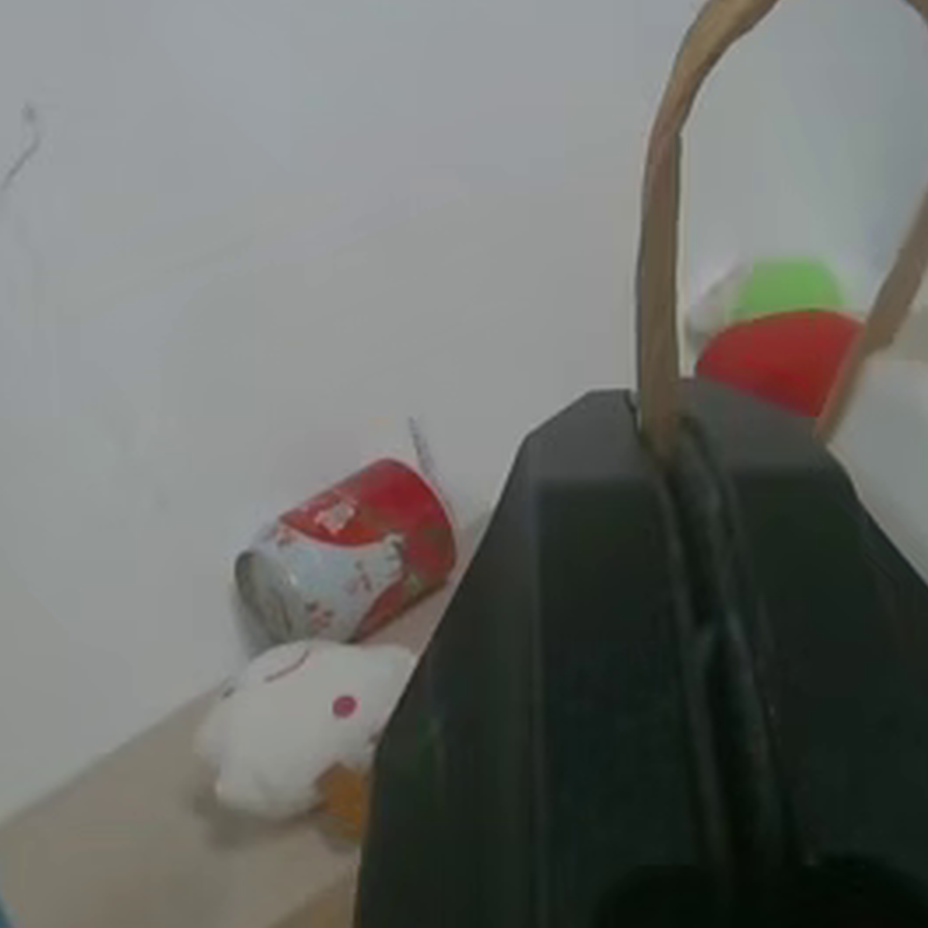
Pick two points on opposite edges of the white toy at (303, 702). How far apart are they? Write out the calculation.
Actual span ≈ 6.9 cm
Edges: (255, 814), (331, 641)
Span in the image = √((331 − 255)² + (814 − 641)²) = 189 px
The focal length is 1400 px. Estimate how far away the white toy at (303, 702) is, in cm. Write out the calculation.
Distance from the camera = focal length × actual span / span in the image = 1400 × 6.9 / 189 = 51.1 cm
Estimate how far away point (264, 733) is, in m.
0.475
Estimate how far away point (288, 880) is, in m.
0.450
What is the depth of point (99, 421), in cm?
59.2
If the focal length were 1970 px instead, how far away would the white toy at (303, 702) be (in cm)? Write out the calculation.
Distance from the camera = focal length × actual span / span in the image = 1970 × 6.9 / 189 = 71.9 cm
